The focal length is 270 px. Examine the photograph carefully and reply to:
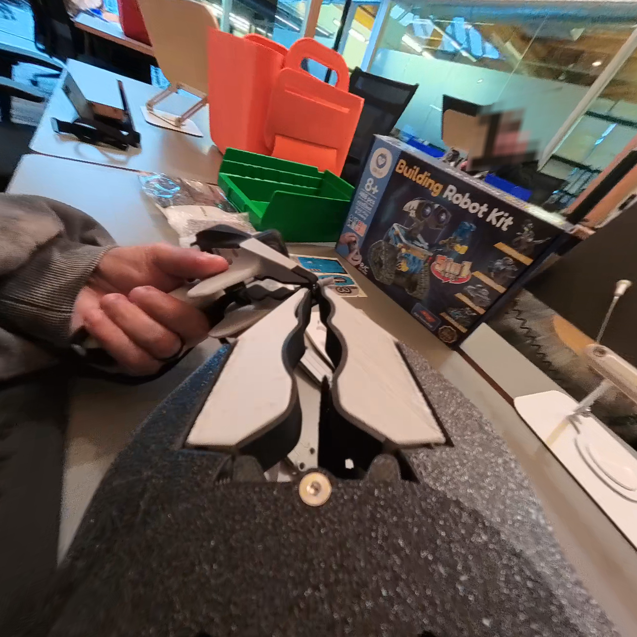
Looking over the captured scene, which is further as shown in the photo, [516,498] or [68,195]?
[68,195]

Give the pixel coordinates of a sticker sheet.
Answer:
(324,272)

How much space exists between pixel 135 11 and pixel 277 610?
10.765 ft

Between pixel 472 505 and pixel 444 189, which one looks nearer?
pixel 472 505

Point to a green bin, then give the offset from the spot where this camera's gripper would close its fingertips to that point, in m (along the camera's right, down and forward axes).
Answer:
(286, 203), offset (-0.056, -0.189, 0.321)

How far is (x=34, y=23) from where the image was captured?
215.7 cm

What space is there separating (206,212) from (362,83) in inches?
49.58

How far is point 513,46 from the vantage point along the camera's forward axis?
3322mm

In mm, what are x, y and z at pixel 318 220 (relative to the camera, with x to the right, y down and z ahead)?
(0, -202, 553)

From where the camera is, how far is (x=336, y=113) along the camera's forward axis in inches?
25.38

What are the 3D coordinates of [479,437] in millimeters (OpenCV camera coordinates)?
(39, 29, 65)

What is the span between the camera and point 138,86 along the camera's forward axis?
1197 mm

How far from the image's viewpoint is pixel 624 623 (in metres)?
0.23

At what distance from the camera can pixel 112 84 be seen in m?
1.06

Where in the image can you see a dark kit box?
(448,268)

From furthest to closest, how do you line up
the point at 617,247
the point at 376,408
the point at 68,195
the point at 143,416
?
1. the point at 68,195
2. the point at 617,247
3. the point at 143,416
4. the point at 376,408

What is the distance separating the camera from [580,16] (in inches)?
111.01

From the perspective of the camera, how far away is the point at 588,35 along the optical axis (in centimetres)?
283.1

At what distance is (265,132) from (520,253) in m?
0.56

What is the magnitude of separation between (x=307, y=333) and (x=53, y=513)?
0.27 m

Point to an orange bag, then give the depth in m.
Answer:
(286, 113), 0.588 m
